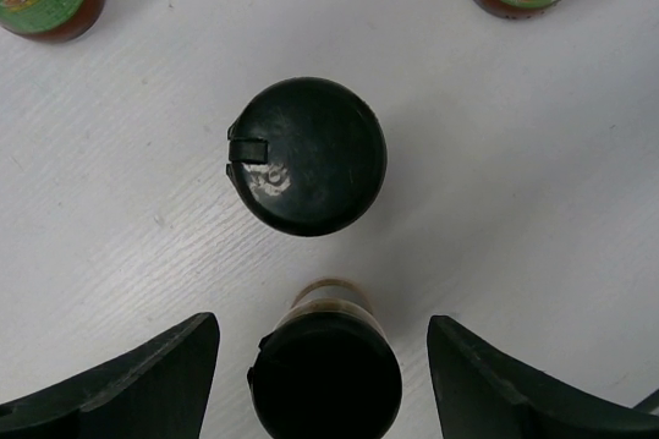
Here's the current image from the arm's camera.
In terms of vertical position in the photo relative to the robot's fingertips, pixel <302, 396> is further down.
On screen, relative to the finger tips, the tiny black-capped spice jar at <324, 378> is lower.
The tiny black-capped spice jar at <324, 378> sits 0.03 m from the gripper's fingertips.
